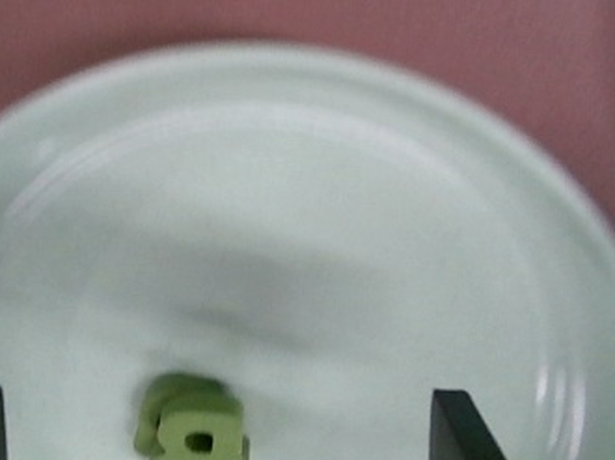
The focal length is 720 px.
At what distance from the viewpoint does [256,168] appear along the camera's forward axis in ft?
0.590

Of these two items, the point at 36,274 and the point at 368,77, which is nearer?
the point at 368,77

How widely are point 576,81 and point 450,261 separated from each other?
55mm

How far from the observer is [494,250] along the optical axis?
188mm

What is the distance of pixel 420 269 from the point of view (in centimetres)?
19.1

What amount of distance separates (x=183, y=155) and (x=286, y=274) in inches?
1.64

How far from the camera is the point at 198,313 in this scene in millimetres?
196

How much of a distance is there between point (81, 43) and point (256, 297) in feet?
0.260

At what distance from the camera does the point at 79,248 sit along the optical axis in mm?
187

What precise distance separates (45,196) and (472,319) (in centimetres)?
11.5

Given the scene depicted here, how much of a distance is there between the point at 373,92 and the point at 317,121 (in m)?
0.020

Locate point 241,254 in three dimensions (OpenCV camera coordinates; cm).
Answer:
(-1.7, 0.6, 18.9)

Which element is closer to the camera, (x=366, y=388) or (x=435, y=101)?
(x=435, y=101)

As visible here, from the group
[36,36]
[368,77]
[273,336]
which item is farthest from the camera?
[273,336]

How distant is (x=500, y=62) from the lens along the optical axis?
0.577 feet

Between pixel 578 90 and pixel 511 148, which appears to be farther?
pixel 578 90

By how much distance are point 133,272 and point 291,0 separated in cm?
8.1

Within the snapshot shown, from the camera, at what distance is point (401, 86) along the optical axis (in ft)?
0.486

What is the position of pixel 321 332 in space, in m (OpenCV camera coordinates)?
(0.003, 0.027, 0.198)

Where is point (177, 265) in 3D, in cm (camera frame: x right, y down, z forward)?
(-3.4, 0.9, 19.0)

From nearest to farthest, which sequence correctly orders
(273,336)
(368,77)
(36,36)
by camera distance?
(368,77)
(36,36)
(273,336)

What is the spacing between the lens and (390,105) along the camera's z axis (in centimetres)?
16.3

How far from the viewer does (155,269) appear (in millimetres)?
190
